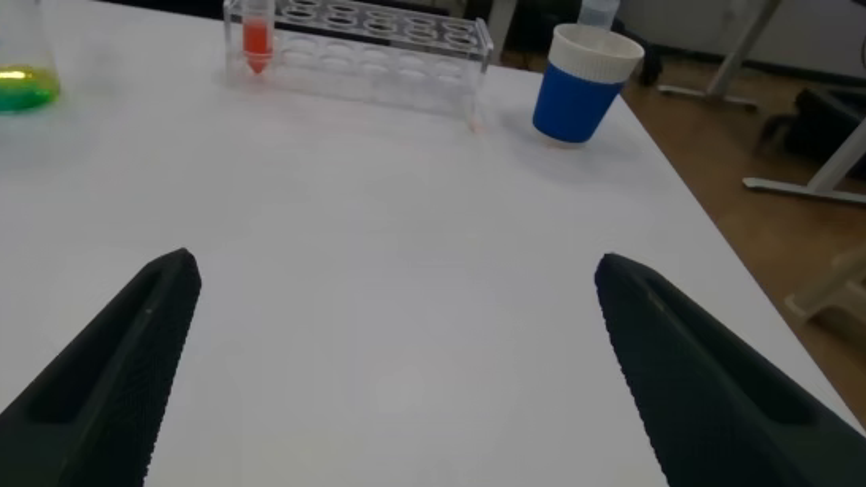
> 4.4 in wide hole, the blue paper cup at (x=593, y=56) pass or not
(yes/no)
yes
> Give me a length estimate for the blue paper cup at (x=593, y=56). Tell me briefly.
Approximately 3.9 in.
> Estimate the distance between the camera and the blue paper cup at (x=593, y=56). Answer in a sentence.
The depth is 16.9 in.
